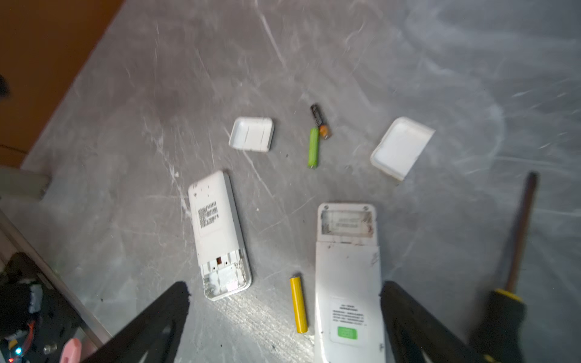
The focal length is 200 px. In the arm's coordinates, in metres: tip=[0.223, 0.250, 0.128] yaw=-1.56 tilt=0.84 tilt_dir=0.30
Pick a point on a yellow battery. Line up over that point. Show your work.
Yellow battery: pixel (295, 280)
Where the gripper would land: (316, 271)
Gap right in the image ~ -0.022 m
Gap up in the image ~ -0.009 m
Image right, in the arm's axes = (cos(yaw), sin(yaw)) = (cos(-1.56), sin(-1.56)) = (0.011, -1.000)
Image up, in the arm's axes = (-sin(yaw), cos(yaw)) = (1.000, 0.011)
Move = gap right * image right + gap up * image up = -0.022 * (0.011, -1.000) + (-0.009) * (1.000, 0.011) = (-0.009, 0.022) m
Target = tip + move = (0.223, 0.250) + (-0.009, 0.022) = (0.214, 0.272) m
Length of the move = sqrt((-0.009)**2 + 0.022**2) = 0.024 m
Already lined up (within 0.02 m)? 0.024 >= 0.02, so no
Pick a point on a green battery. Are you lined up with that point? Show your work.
Green battery: pixel (313, 144)
Where the gripper would land: (316, 271)
Gap right in the image ~ 0.003 m
Gap up in the image ~ 0.122 m
Image right, in the arm's axes = (cos(yaw), sin(yaw)) = (cos(-1.56), sin(-1.56)) = (0.011, -1.000)
Image up, in the arm's axes = (-sin(yaw), cos(yaw)) = (1.000, 0.011)
Move = gap right * image right + gap up * image up = 0.003 * (0.011, -1.000) + 0.122 * (1.000, 0.011) = (0.122, -0.002) m
Target = tip + move = (0.223, 0.250) + (0.122, -0.002) = (0.345, 0.248) m
Length of the move = sqrt(0.122**2 + (-0.002)**2) = 0.122 m
Lined up (within 0.02 m)? 0.122 >= 0.02, so no
